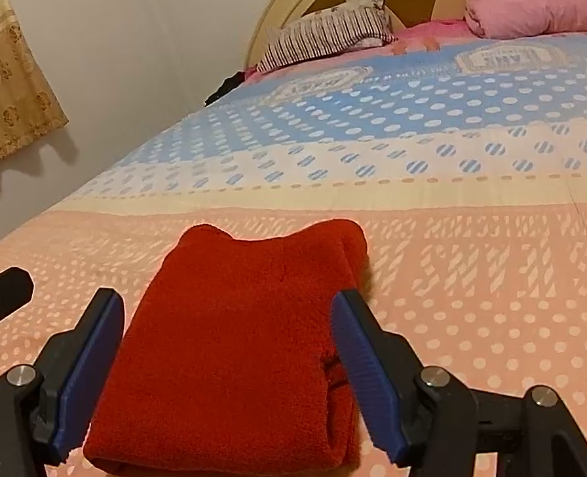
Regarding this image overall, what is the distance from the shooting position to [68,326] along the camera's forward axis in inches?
16.14

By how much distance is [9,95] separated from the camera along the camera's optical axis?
1.323m

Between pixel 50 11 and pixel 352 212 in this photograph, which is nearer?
pixel 352 212

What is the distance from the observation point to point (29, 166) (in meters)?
1.497

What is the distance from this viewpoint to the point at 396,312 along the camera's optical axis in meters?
0.323

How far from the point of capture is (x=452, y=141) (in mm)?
552

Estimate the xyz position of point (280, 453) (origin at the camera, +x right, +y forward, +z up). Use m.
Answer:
(-0.002, 0.193, -0.115)

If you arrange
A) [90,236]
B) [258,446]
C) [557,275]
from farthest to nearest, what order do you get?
1. [90,236]
2. [557,275]
3. [258,446]

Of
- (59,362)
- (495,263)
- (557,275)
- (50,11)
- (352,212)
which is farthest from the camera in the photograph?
(50,11)

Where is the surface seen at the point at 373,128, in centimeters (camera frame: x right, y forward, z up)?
(14.9, 70.2, 19.4)

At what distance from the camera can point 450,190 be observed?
0.461 m

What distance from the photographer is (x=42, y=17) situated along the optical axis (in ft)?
4.715

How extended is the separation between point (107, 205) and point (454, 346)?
2.273 feet

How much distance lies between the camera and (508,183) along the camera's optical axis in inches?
17.24

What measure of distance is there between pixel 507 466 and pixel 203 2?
242.6cm

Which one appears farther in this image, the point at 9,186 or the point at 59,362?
the point at 9,186

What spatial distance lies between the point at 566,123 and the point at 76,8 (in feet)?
6.992

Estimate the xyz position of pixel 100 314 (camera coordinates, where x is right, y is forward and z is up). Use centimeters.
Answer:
(-5.0, 9.7, -2.1)

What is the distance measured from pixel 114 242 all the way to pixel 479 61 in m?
0.970

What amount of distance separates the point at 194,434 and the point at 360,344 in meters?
0.160

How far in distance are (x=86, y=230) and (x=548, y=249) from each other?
2.225 feet

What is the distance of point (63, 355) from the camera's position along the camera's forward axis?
0.080 meters
